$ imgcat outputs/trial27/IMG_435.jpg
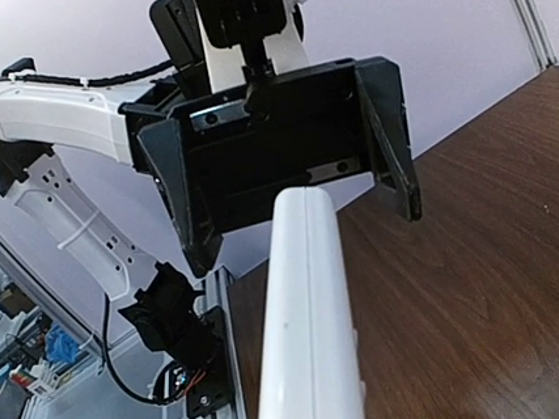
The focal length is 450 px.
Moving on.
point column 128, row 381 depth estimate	26 inches
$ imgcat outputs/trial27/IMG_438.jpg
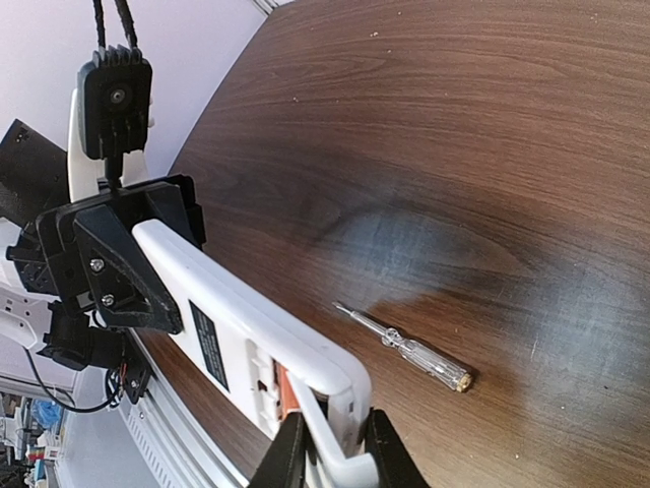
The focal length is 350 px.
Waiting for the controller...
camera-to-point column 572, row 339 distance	7 inches
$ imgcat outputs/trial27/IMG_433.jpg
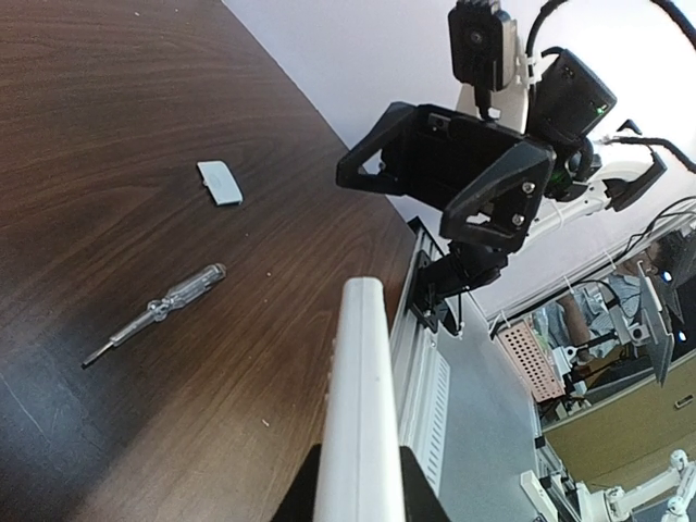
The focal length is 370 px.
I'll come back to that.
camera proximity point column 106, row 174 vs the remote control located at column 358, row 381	the remote control located at column 358, row 381
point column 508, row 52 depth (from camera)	7 inches
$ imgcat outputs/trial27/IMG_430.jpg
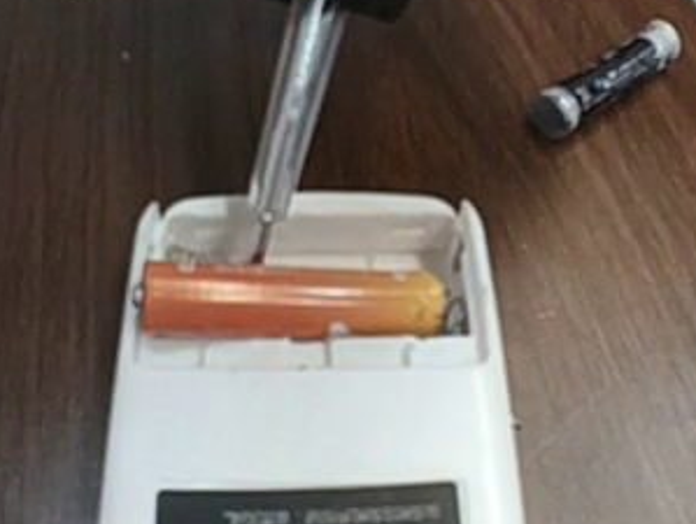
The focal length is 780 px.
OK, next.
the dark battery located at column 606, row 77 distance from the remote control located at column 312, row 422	4 inches
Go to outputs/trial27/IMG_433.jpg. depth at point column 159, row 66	13 inches
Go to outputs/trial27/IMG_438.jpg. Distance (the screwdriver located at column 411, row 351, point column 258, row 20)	31 inches
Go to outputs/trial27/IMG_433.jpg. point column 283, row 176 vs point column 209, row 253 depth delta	6 inches
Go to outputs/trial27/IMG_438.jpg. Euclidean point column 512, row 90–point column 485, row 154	3 inches
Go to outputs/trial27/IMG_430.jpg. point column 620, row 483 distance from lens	5 inches
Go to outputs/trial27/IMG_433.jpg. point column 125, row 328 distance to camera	7 inches
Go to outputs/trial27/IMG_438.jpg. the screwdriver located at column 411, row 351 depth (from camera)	9 inches
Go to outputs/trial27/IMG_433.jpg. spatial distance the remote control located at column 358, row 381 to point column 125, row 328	7 inches
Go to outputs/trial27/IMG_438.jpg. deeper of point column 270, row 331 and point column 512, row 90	point column 512, row 90
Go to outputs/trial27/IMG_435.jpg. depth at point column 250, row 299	26 inches
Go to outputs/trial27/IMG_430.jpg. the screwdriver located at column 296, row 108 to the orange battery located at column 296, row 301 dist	1 inch
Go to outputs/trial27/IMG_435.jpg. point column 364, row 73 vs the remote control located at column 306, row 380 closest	the remote control located at column 306, row 380
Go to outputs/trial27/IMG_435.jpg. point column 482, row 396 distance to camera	12 inches
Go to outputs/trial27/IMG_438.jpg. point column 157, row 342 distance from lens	17 inches
